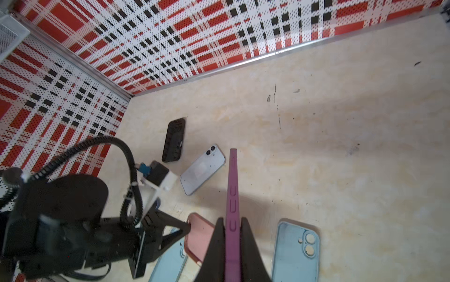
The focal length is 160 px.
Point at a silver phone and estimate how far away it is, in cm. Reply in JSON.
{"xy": [203, 170], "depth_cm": 45.0}
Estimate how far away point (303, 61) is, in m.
0.46
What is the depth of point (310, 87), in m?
0.42
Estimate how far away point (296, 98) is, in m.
0.42
